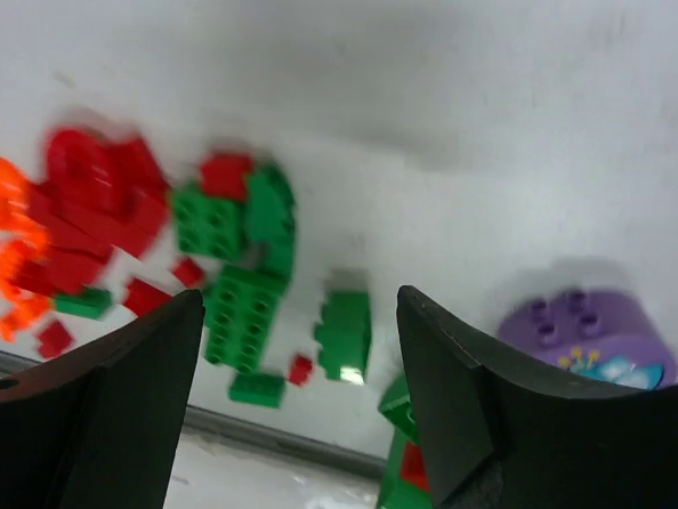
Q: how far left or right do the fingers have to go to be in line with the purple brick @ x=595, y=332
Report lengths in cm. Round it. Answer in a sentence.
A: The off-center distance of the purple brick @ x=595, y=332 from the gripper centerline is 12 cm to the right.
Q: How far is it, along the gripper's heading, from the fingertips to the dark green plastic brick @ x=263, y=389, in cm? Round it. Answer in a sentence.
A: Looking down the gripper's axis, the fingertips are behind the dark green plastic brick @ x=263, y=389 by 2 cm.
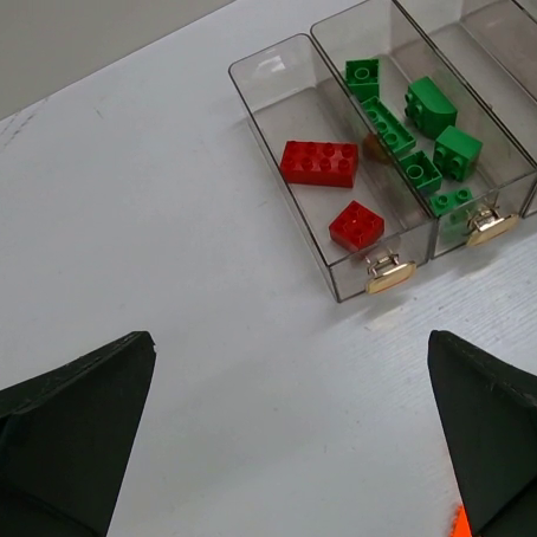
Q: how far left or right do the fingers have to go to be in line with the dark green plastic brick @ x=432, y=111
Report lengths in cm. Round it. Answer in a sentence.
A: The off-center distance of the dark green plastic brick @ x=432, y=111 from the gripper centerline is 11 cm to the right.
Q: How far is it, along the gripper's heading, from the fingertips to the dark green plastic brick @ x=432, y=111, in cm? Round it. Answer in a sentence.
A: Looking down the gripper's axis, the fingertips are behind the dark green plastic brick @ x=432, y=111 by 27 cm.
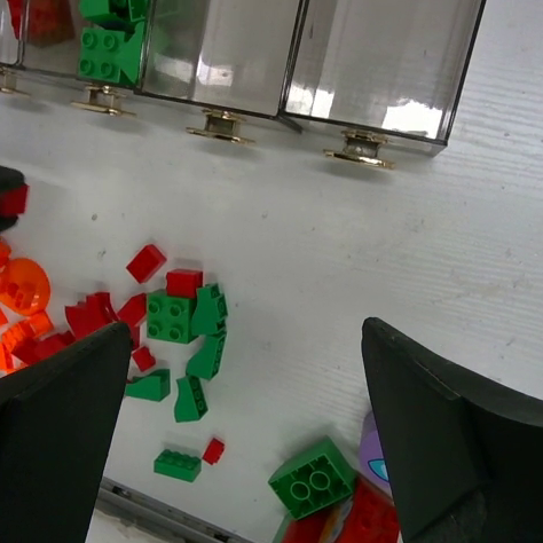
Q: how far left or right do the fingers have to go to be in line with the green brick @ x=316, y=479
Report lengths in cm. Round it. Answer in a sentence.
A: The off-center distance of the green brick @ x=316, y=479 from the gripper centerline is 4 cm to the right.
